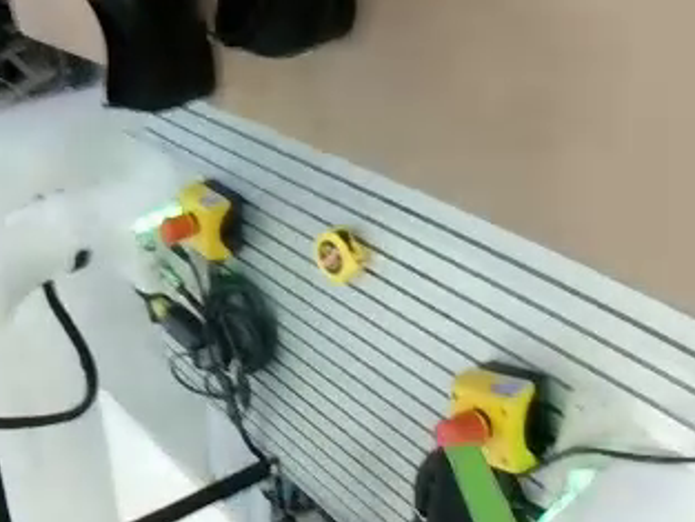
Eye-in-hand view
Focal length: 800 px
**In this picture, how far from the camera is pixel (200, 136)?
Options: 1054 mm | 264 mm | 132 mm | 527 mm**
1054 mm

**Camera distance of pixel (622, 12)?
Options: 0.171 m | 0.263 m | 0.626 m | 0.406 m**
0.406 m

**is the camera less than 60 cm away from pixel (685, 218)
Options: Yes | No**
Yes

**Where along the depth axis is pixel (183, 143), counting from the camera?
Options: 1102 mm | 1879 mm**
1102 mm

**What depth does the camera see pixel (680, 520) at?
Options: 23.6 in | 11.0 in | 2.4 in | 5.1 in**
23.6 in

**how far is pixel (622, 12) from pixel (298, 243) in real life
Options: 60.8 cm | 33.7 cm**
60.8 cm

